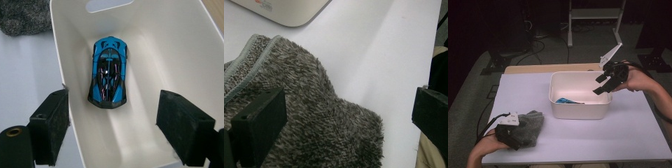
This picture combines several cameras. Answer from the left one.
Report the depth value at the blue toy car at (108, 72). approximately 11.6 in
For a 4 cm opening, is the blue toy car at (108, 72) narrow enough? no
